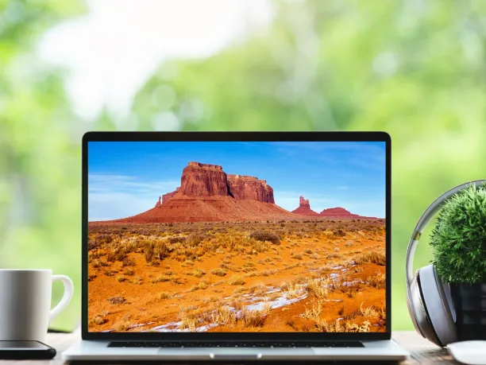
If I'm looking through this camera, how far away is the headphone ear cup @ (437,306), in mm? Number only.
954
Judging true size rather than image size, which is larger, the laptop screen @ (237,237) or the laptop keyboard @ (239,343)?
laptop screen
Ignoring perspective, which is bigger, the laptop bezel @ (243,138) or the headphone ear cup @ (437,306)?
laptop bezel
